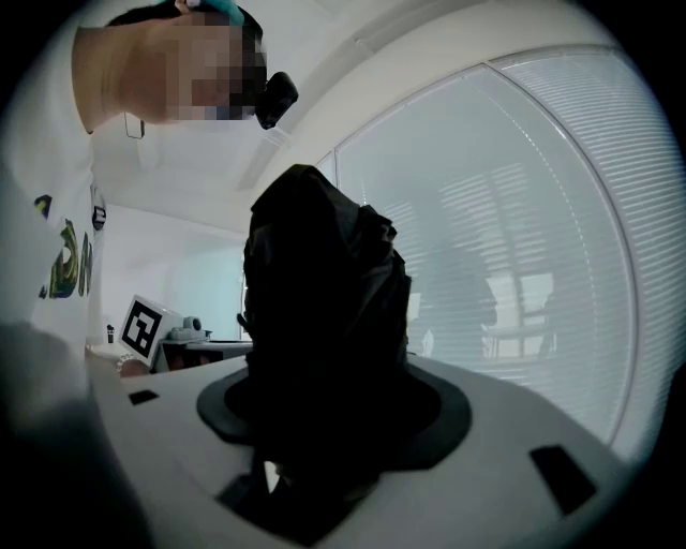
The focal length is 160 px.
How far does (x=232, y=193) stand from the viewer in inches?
91.79

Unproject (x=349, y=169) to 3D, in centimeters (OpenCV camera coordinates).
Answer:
(4.2, -62.7, 88.9)

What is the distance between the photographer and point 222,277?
207.0cm

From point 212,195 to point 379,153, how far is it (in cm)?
277.5

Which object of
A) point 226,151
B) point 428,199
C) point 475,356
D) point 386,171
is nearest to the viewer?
point 475,356

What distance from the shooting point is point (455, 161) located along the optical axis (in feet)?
1.566

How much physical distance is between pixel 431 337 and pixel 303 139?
203.2 cm

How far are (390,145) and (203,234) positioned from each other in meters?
2.682

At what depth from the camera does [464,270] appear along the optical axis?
0.445m

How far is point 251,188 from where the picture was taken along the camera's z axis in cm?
246.7

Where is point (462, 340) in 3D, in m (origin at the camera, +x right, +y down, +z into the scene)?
(0.374, 0.212, 0.419)

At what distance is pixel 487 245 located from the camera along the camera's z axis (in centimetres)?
40.1

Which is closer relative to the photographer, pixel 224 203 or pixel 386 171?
pixel 386 171

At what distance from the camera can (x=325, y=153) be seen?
109.7cm

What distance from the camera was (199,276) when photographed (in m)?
1.835

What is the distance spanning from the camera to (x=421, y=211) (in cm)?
56.6

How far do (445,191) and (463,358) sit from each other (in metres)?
0.580

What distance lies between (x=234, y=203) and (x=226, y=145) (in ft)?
3.346

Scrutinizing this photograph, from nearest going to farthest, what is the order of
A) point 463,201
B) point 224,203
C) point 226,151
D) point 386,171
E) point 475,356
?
point 475,356 < point 463,201 < point 386,171 < point 226,151 < point 224,203

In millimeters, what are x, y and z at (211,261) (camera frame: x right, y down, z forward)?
(-1930, -173, 1998)

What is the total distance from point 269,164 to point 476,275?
2.795m

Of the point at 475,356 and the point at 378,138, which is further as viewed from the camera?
the point at 378,138

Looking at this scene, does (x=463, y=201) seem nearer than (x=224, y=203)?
Yes
